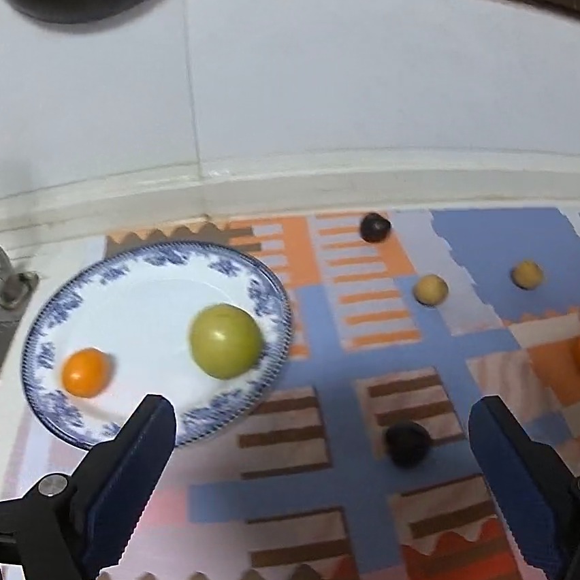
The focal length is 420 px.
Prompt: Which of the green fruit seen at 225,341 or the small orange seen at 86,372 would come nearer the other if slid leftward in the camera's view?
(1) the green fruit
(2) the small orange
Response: (1)

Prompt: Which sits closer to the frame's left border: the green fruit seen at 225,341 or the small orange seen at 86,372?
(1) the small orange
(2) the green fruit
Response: (1)

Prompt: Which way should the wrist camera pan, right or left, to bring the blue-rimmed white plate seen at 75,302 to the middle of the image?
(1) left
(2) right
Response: (1)

